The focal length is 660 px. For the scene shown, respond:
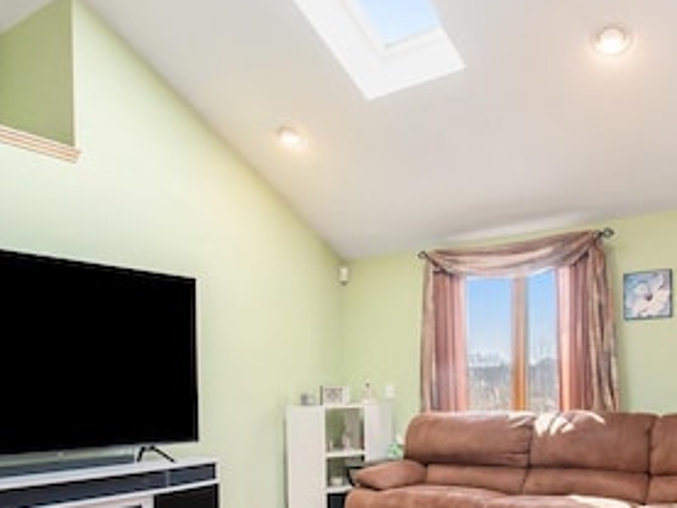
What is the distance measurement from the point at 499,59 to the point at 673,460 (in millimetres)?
2430

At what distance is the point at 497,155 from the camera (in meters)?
4.31

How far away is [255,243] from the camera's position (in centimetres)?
500

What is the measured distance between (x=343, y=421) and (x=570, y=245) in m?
2.23

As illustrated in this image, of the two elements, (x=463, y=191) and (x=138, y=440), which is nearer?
(x=138, y=440)

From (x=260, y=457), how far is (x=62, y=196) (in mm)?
2137

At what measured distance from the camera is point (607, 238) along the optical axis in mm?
4555

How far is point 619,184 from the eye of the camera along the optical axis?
4.25 metres

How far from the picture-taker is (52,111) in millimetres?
4197

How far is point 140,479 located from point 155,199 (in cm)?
175

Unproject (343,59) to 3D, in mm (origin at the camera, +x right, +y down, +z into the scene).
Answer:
(57, -1077, 4061)

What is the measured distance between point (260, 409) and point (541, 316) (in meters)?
2.19

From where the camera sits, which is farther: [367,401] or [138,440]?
[367,401]

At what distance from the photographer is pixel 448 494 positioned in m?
3.73

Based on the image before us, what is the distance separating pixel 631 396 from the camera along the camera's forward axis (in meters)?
4.29

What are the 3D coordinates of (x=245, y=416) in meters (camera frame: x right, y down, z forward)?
(-0.64, 1.16, 4.64)

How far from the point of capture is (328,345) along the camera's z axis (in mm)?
5582

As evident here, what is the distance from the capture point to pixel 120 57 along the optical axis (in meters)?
4.38

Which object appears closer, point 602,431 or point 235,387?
point 602,431

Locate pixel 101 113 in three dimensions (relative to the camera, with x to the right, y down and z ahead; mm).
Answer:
(-1330, -762, 4171)

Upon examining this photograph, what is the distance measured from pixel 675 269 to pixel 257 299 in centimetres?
290
